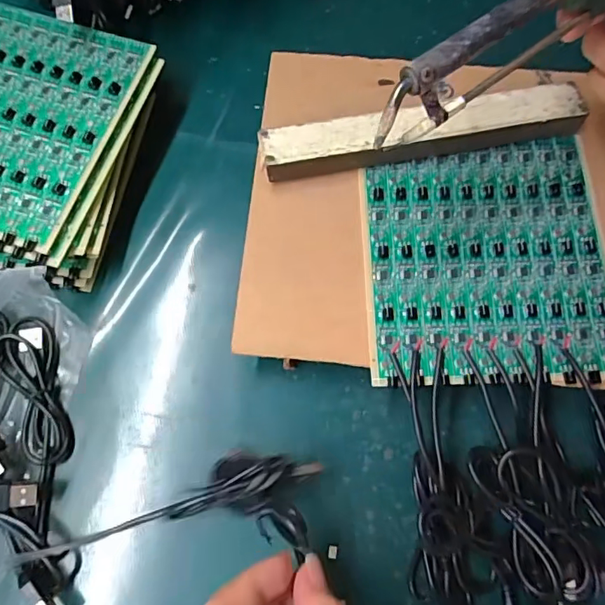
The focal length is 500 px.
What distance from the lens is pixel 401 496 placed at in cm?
28.2

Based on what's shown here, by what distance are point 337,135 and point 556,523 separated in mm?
238

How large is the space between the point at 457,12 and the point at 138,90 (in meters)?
0.255

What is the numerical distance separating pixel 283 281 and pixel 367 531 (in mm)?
146

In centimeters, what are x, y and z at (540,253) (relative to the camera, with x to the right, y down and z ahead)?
(13.9, -2.8, 28.4)

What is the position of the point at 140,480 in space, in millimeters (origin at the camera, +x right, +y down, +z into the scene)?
(-94, 103, 297)

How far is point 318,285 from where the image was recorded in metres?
0.283

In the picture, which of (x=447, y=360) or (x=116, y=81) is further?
(x=116, y=81)

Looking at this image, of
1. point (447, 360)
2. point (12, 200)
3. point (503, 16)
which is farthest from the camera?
point (12, 200)

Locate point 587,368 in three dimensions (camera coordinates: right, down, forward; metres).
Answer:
(0.154, 0.036, 0.263)

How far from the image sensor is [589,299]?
0.903 ft

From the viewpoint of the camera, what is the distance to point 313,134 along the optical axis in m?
0.291

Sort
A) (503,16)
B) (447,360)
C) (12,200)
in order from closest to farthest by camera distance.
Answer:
1. (503,16)
2. (447,360)
3. (12,200)

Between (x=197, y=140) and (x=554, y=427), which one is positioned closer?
(x=554, y=427)

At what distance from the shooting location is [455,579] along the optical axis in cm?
26.2

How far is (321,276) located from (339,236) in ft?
0.091

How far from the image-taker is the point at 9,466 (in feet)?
0.907

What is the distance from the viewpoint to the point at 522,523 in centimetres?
24.4

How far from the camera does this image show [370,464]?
28.7 cm

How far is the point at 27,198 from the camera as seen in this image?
0.979 ft

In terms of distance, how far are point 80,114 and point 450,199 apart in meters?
0.236

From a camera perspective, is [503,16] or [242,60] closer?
[503,16]

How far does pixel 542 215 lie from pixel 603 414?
0.386 ft
